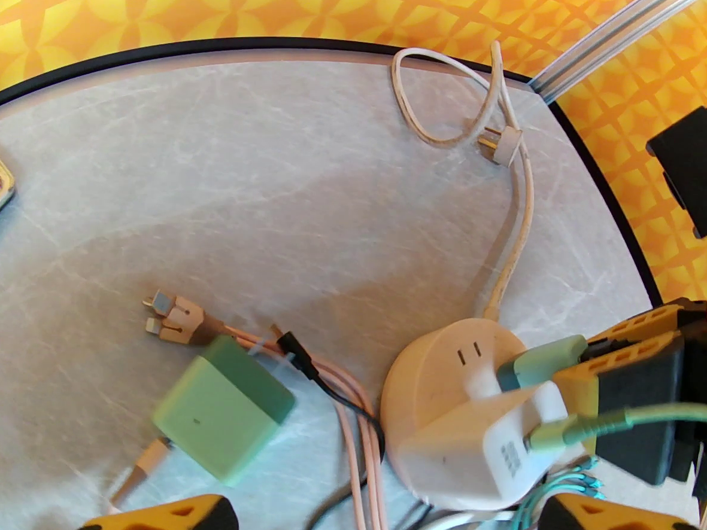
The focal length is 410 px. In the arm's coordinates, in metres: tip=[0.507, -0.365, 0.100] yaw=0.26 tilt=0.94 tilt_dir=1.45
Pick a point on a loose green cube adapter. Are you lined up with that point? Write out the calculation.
Loose green cube adapter: at (224, 408)
Where the gripper would land if it went straight down: (268, 483)
Gap right in the picture ≈ -0.025 m
Gap up in the picture ≈ 0.028 m
Picture right, in the arm's axes = (cos(yaw), sin(yaw)) = (cos(0.26), sin(0.26)) = (0.966, 0.257)
Picture up, in the arm's axes = (-sin(yaw), cos(yaw)) = (-0.257, 0.966)
Move = gap right · picture right + gap up · picture up = -0.025 · (0.966, 0.257) + 0.028 · (-0.257, 0.966) = (-0.031, 0.021) m
Target = tip + move = (0.507, -0.365) + (-0.031, 0.021) = (0.476, -0.344) m
Length of the move = √((-0.031)² + 0.021²) = 0.037 m
Lined up (within 0.02 m)? 0.037 ≥ 0.02, so no
